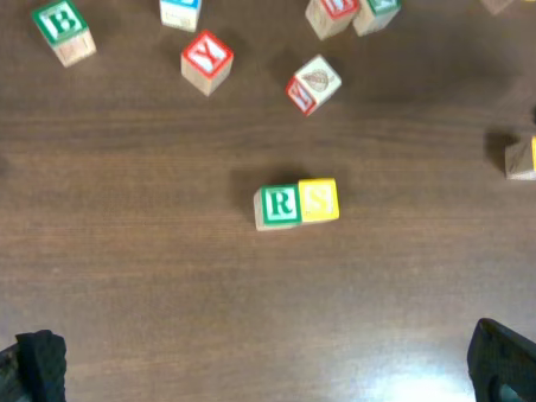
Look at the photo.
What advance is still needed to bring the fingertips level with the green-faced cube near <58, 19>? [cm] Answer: about 24.7cm
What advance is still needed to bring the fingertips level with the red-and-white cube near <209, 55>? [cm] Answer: about 25.4cm
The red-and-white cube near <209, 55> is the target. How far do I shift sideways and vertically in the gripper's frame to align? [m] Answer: left by 0.036m / up by 0.052m
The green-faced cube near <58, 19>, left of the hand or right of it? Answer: left
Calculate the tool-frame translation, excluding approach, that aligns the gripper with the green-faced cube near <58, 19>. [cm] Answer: left by 14.6cm / up by 7.7cm
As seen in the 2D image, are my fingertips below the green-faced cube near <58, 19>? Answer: yes
